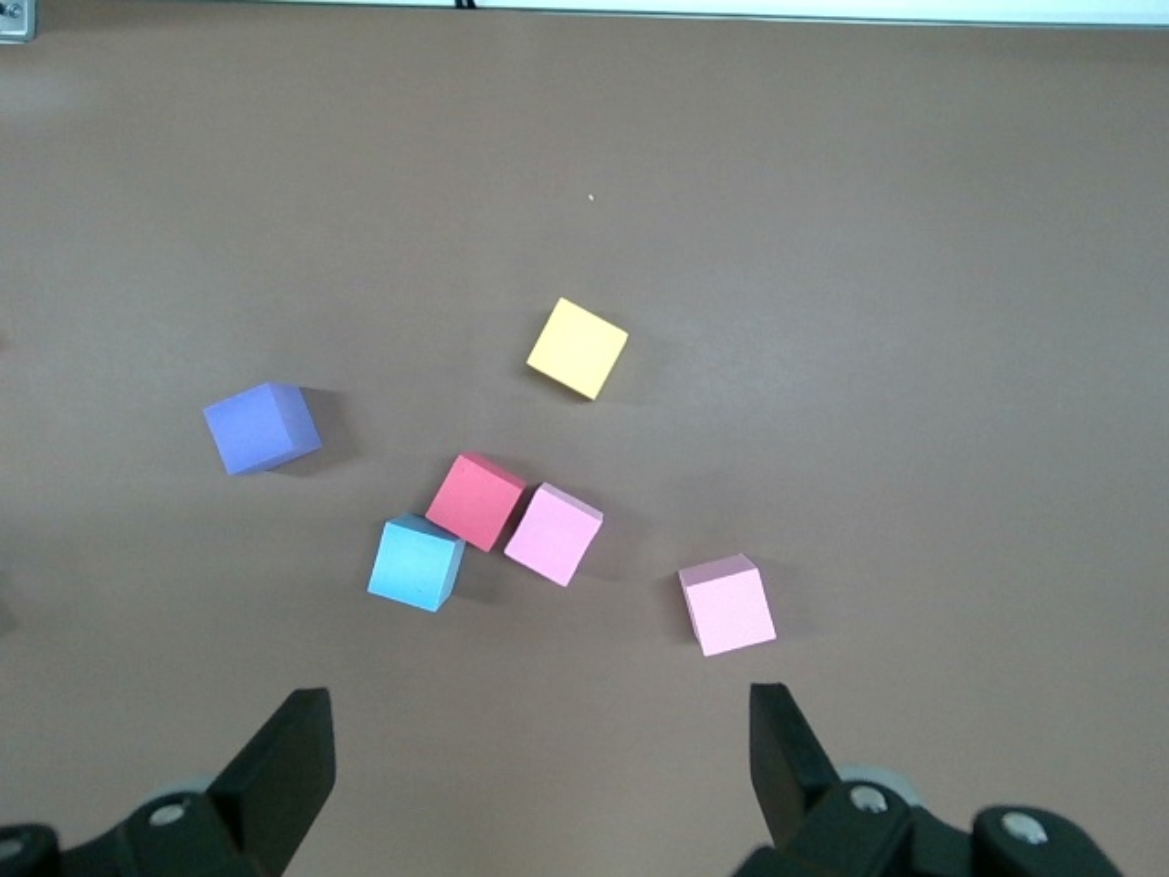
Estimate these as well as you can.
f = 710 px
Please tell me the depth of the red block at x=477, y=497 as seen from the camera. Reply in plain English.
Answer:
The camera is separated from the red block at x=477, y=497 by 23 inches.
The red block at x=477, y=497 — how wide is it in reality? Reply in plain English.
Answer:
The red block at x=477, y=497 has a width of 2 inches.
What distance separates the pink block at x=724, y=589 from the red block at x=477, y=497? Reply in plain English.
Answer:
Measured point to point, the pink block at x=724, y=589 and the red block at x=477, y=497 are 8 inches apart.
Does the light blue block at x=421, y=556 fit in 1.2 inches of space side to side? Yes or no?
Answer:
No.
